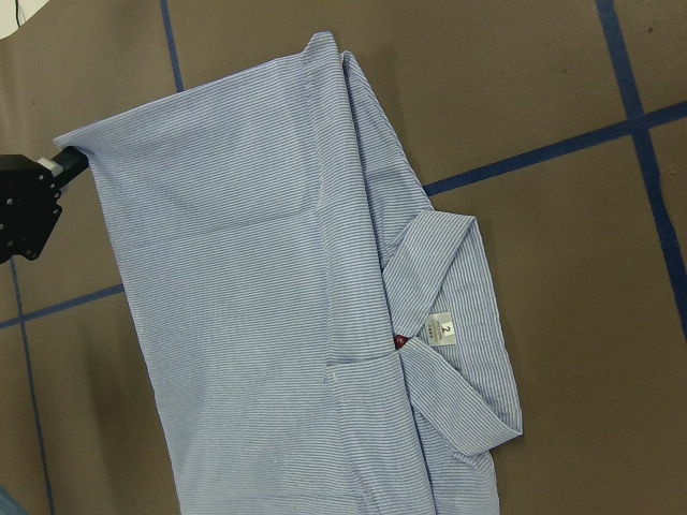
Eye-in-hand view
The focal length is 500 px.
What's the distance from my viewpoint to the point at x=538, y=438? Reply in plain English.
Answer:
Relative to the camera, the point at x=538, y=438 sits at a depth of 14.3in.
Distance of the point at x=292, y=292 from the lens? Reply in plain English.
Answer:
The z-distance from the camera to the point at x=292, y=292 is 17.8in.
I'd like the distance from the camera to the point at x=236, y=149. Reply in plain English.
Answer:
The estimated depth of the point at x=236, y=149 from the camera is 18.4in.
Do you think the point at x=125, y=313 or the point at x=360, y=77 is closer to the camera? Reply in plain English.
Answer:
Checking the point at x=125, y=313 against the point at x=360, y=77, the one with less depth is the point at x=360, y=77.
